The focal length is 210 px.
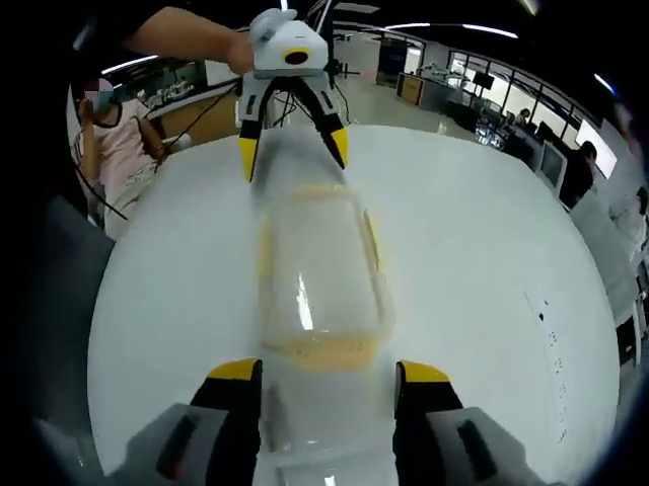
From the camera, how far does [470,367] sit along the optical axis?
0.145 meters

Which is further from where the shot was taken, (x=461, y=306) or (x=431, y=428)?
(x=461, y=306)

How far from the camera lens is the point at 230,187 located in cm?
27.2

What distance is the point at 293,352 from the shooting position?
6.07 inches

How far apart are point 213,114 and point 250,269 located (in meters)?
1.603

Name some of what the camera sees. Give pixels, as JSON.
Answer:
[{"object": "white power strip", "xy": [550, 329]}, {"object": "seated person", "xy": [106, 132]}]

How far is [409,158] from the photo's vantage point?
13.49 inches

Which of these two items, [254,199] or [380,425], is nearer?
[380,425]

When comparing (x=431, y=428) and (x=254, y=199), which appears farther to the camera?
(x=254, y=199)

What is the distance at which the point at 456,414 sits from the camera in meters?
0.049

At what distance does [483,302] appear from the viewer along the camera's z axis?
0.182 metres

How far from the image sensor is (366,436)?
11.7 centimetres

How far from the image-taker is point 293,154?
327 millimetres

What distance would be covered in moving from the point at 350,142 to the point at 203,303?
366 millimetres

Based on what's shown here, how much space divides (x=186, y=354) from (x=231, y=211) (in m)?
0.175

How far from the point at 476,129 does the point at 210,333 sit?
5148mm

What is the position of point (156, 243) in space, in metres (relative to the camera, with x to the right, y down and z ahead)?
(-0.219, -0.021, 0.212)

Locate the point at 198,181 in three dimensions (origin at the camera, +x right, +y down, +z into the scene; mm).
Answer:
(-209, -128, 286)
